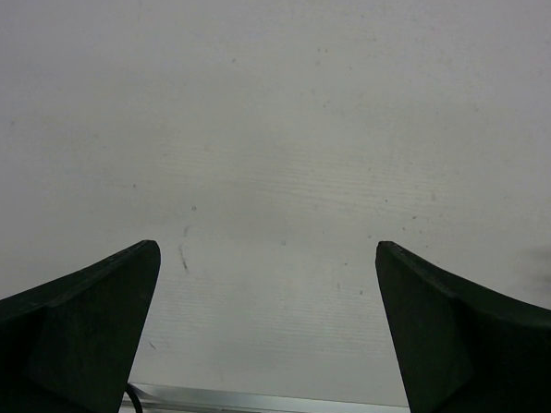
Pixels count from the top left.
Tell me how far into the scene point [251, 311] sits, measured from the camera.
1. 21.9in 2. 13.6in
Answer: 2. 13.6in
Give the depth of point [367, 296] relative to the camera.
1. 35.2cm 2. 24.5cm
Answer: 1. 35.2cm
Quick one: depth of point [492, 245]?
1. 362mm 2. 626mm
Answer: 1. 362mm
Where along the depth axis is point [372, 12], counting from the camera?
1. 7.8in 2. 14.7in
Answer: 2. 14.7in
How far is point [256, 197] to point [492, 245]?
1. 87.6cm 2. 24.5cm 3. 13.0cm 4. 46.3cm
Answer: 2. 24.5cm
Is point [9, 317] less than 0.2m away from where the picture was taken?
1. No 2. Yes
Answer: 2. Yes
